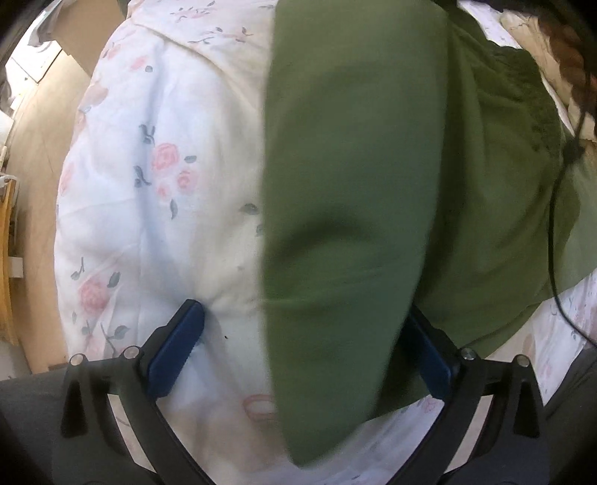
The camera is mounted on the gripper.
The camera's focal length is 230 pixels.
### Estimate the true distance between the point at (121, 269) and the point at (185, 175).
Roughly 66 mm.

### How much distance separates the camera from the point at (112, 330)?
Roughly 97 mm from the viewpoint.

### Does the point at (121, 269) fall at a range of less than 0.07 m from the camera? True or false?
false

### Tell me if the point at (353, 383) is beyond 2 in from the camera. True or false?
true

